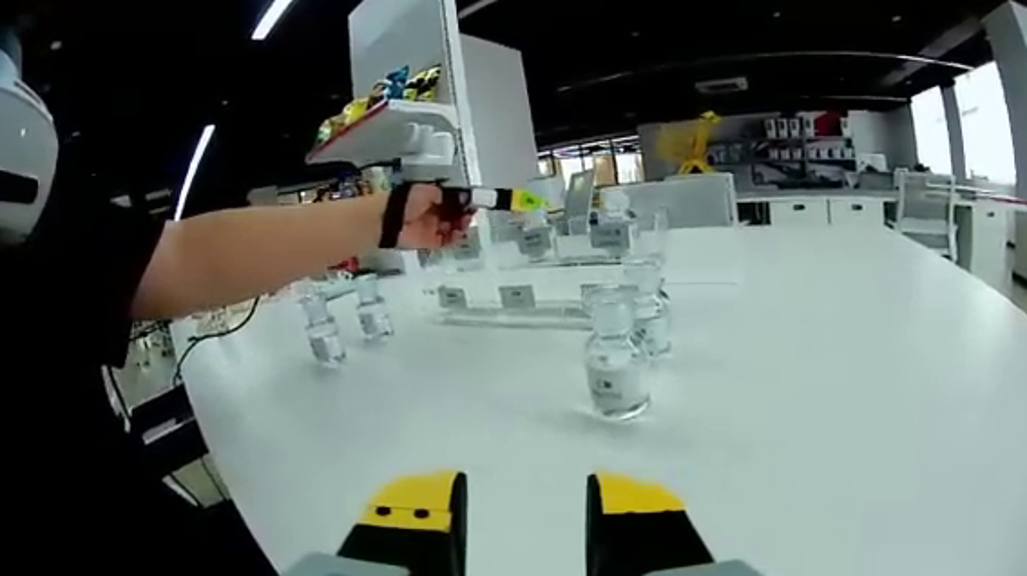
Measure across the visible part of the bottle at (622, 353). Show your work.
Real span ≈ 3.9 cm
Endpoints: (585, 355), (643, 352)
Span in the image = √((643 - 585)² + (355 - 352)²) = 58 px
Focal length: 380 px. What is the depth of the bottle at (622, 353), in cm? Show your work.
Depth = focal length · real span / span in the image = 380 · 3.9 / 58 = 25.6 cm
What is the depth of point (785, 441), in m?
0.186
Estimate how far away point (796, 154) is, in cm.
452.6
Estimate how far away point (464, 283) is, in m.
0.539
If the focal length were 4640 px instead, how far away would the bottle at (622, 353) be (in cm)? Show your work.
Depth = focal length · real span / span in the image = 4640 · 3.9 / 58 = 312.0 cm
